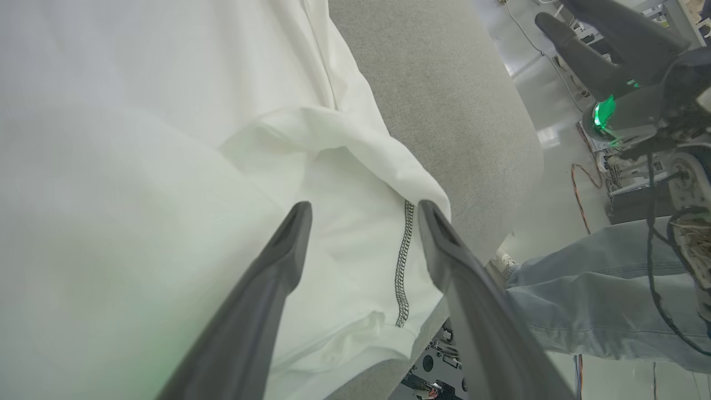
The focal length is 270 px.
Looking at this photo, what's the depth of the point at (173, 215), in mm? Answer in JSON.
=> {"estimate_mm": 130}
Next, the distance between the point at (84, 31) and the point at (304, 155). Measure in mm. Answer in JSON.
=> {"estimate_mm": 128}
Straight-line distance, the point at (46, 175) to the point at (582, 335), in mm? Answer in JSON.
=> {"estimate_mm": 791}
Check which of the point at (304, 155) and the point at (132, 381) is farther from the camera. Answer in JSON.
=> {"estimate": "point at (304, 155)"}
For the point at (46, 175) and the point at (100, 70), whose distance to the camera is larger? Answer in JSON.
=> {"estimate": "point at (100, 70)"}
What is the distance between the point at (132, 381) and the point at (100, 70), measured point to point, in mm? Answer in JSON.
=> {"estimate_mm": 147}
Quick one: the point at (582, 335) nearer the lens than the point at (84, 31)? Answer in JSON.
=> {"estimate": false}
